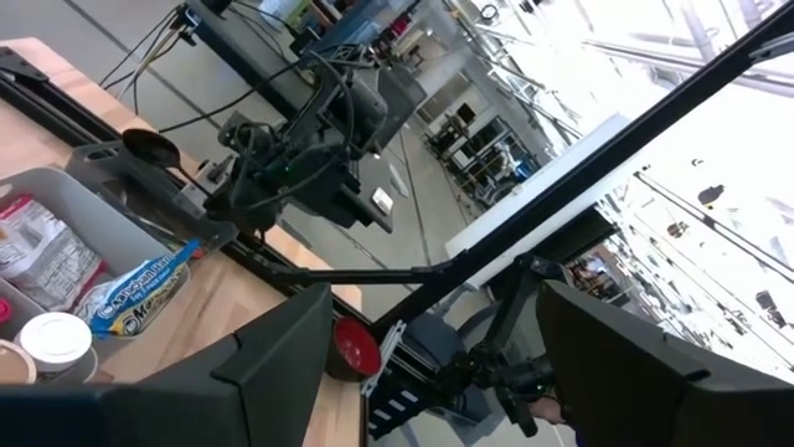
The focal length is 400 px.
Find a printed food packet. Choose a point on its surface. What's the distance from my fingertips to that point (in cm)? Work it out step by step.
Where the fingertips would meet: at (437, 297), depth ≈ 11.0 cm
Printed food packet: at (122, 303), depth ≈ 37.3 cm
Forward = object depth − fingertip depth = 37.3 − 11.0 = 26.3 cm
Right of the fingertips ≈ -27.1 cm
Down from the fingertips ≈ 5.2 cm
Straight-line distance = √(forward² + right² + down²) = √(26.3² + (-27.1)² + 5.2²) = 38.1 cm
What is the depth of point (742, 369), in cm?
6.2
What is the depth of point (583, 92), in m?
4.436
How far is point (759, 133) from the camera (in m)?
3.094
